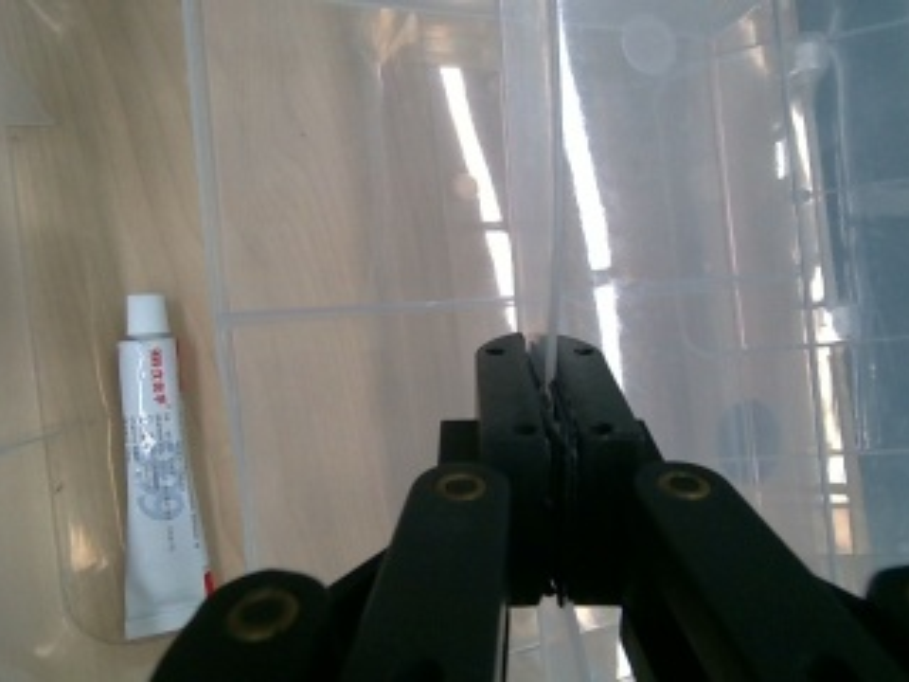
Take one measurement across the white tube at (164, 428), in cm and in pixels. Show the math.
Physical size ≈ 13.1 cm
Endpoints: (162, 299), (169, 628)
Size in pixels = √((169 - 162)² + (628 - 299)²) = 329 px
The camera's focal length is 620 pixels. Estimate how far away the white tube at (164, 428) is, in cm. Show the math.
Depth = focal length · physical size / size in pixels = 620 · 13.1 / 329 = 24.7 cm
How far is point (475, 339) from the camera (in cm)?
30.2
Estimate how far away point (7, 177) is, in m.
0.240
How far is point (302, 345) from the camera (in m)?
0.275
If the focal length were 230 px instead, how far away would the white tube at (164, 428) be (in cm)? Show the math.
Depth = focal length · physical size / size in pixels = 230 · 13.1 / 329 = 9.2 cm
